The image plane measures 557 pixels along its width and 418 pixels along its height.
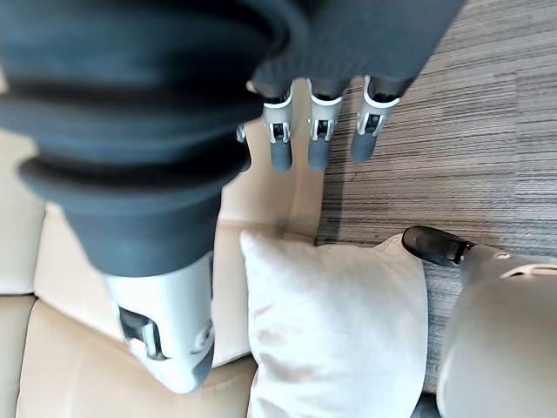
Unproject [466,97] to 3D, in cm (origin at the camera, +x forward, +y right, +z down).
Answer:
(55.2, 40.1, -24.9)

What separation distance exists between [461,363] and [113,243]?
24.2 cm

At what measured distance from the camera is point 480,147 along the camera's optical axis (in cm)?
53.2

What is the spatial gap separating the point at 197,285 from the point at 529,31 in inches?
30.39

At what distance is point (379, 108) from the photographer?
131mm

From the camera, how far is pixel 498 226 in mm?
506

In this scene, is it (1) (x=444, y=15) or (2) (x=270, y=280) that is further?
(2) (x=270, y=280)

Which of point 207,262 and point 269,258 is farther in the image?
point 269,258

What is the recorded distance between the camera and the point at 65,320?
0.622 metres

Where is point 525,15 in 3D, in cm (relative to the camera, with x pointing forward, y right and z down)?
(51.5, 49.8, -39.7)

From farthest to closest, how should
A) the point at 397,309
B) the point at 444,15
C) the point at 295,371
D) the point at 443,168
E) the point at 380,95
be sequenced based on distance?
the point at 443,168
the point at 397,309
the point at 295,371
the point at 380,95
the point at 444,15

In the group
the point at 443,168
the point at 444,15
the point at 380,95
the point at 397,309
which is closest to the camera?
the point at 444,15

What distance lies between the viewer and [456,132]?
555 millimetres

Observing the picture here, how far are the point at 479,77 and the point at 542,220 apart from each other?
296 mm

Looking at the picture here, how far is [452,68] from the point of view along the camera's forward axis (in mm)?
571

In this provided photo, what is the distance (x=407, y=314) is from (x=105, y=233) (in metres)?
0.497

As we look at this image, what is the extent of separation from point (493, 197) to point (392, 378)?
0.380 m

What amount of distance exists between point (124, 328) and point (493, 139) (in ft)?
2.203

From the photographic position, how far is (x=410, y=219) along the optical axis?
578mm

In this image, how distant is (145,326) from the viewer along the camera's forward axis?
8.6 cm

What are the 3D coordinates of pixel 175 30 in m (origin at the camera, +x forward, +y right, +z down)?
(0.041, -0.013, -0.028)

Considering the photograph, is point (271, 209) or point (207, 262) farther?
point (271, 209)

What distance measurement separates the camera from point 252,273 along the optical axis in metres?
0.374
